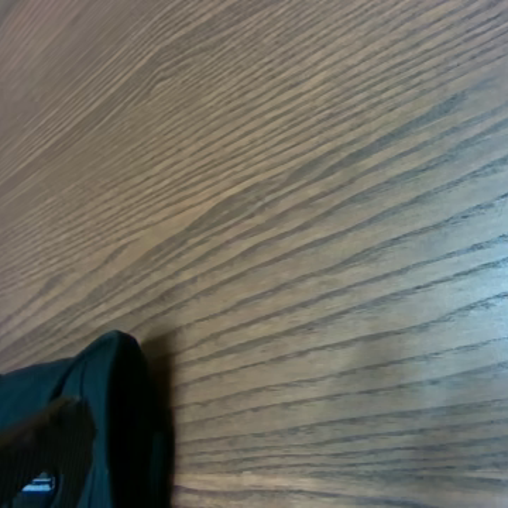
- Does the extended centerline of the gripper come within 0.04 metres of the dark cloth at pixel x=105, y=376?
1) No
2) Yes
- 1) No
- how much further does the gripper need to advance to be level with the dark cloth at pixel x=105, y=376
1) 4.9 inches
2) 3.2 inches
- 2) 3.2 inches
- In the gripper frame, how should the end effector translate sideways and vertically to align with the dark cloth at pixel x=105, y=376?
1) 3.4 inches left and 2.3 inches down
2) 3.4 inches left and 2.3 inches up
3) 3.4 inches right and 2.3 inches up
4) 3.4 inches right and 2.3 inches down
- 1) 3.4 inches left and 2.3 inches down
